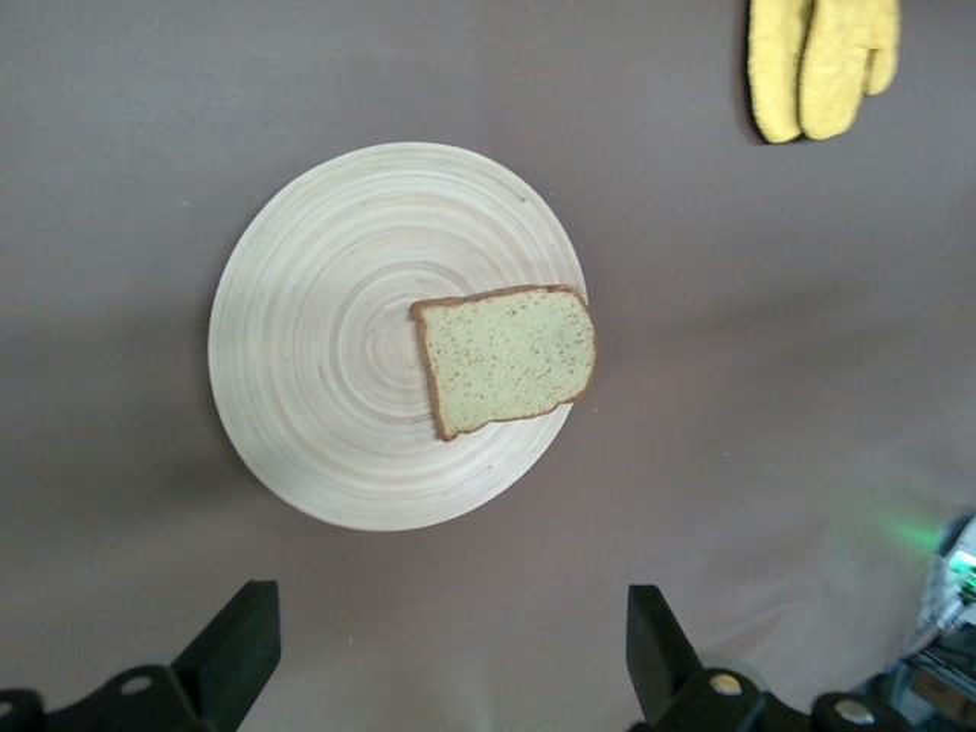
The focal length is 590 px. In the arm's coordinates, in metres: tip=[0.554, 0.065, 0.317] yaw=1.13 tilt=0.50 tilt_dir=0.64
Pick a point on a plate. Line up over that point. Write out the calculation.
Plate: at (328, 351)
Spot straight below the gripper: (295, 346)
Error right in the image ≈ 0.024 m
Error up in the image ≈ -0.010 m
Image right, in the arm's axes = (cos(yaw), sin(yaw)) = (cos(1.13), sin(1.13)) = (0.427, 0.904)
Image up, in the arm's axes = (-sin(yaw), cos(yaw)) = (-0.904, 0.427)
Move = error right × image right + error up × image up = 0.024 × (0.427, 0.904) + (-0.010) × (-0.904, 0.427) = (0.019, 0.017) m
Goal = tip + move = (0.554, 0.065) + (0.019, 0.017) = (0.573, 0.082) m
Distance to move = √(0.019² + 0.017²) = 0.025 m
Lined up already (within 0.02 m)? 0.025 ≥ 0.02, so no
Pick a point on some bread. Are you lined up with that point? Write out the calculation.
Bread: at (505, 360)
Spot straight below the gripper: (295, 346)
Error right in the image ≈ 0.158 m
Error up in the image ≈ -0.030 m
Image right, in the arm's axes = (cos(yaw), sin(yaw)) = (cos(1.13), sin(1.13)) = (0.427, 0.904)
Image up, in the arm's axes = (-sin(yaw), cos(yaw)) = (-0.904, 0.427)
Move = error right × image right + error up × image up = 0.158 × (0.427, 0.904) + (-0.030) × (-0.904, 0.427) = (0.095, 0.130) m
Goal = tip + move = (0.554, 0.065) + (0.095, 0.130) = (0.649, 0.195) m
Distance to move = √(0.095² + 0.130²) = 0.161 m
Lined up (within 0.02 m)? 0.161 ≥ 0.02, so no
